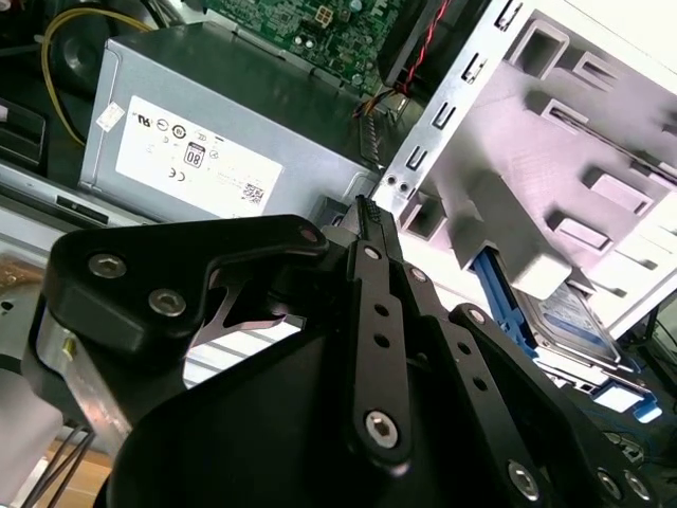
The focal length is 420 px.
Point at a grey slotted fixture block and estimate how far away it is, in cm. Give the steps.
Location: (542, 47)
Edge pixels: (525, 71), (553, 26)
Size in the image = √((553 − 525)² + (71 − 26)²) = 53 px
Actual size ≈ 3.5 cm
Distance from the camera = focal length × actual size ÷ size in the image = 420 × 3.5 ÷ 53 = 27.7 cm
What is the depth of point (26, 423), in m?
0.380
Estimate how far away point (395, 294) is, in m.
0.119
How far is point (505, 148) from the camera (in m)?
0.355
